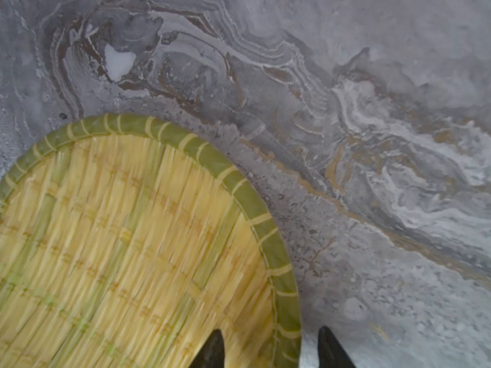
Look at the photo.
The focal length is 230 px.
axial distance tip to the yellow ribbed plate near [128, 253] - 38 millimeters.
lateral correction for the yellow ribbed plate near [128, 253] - Left.
